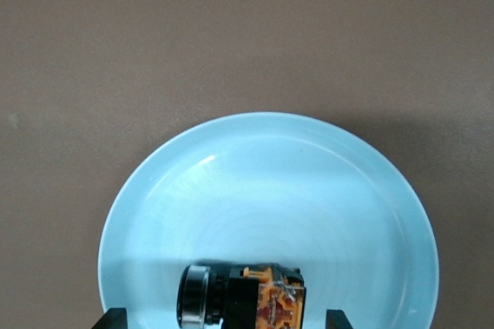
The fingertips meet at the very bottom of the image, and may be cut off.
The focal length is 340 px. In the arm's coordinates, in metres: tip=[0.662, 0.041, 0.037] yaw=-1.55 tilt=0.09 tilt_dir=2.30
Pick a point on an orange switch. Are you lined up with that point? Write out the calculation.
Orange switch: pixel (243, 304)
Spot straight below the gripper: (229, 316)
Error right in the image ~ 0.007 m
Error up in the image ~ 0.007 m
Image right, in the arm's axes = (cos(yaw), sin(yaw)) = (cos(-1.55), sin(-1.55)) = (0.021, -1.000)
Image up, in the arm's axes = (-sin(yaw), cos(yaw)) = (1.000, 0.021)
Move = error right * image right + error up * image up = 0.007 * (0.021, -1.000) + 0.007 * (1.000, 0.021) = (0.007, -0.007) m
Goal = tip + move = (0.662, 0.041) + (0.007, -0.007) = (0.669, 0.034) m
Distance to move = sqrt(0.007**2 + (-0.007)**2) = 0.010 m
Lined up (within 0.02 m)? 0.010 < 0.02, so yes
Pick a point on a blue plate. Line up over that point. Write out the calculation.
Blue plate: pixel (266, 188)
Spot straight below the gripper: (229, 316)
Error right in the image ~ 0.020 m
Error up in the image ~ 0.065 m
Image right, in the arm's axes = (cos(yaw), sin(yaw)) = (cos(-1.55), sin(-1.55)) = (0.021, -1.000)
Image up, in the arm's axes = (-sin(yaw), cos(yaw)) = (1.000, 0.021)
Move = error right * image right + error up * image up = 0.020 * (0.021, -1.000) + 0.065 * (1.000, 0.021) = (0.065, -0.019) m
Goal = tip + move = (0.662, 0.041) + (0.065, -0.019) = (0.727, 0.022) m
Distance to move = sqrt(0.065**2 + (-0.019)**2) = 0.068 m
Lined up before moving (within 0.02 m)? 0.068 >= 0.02, so no
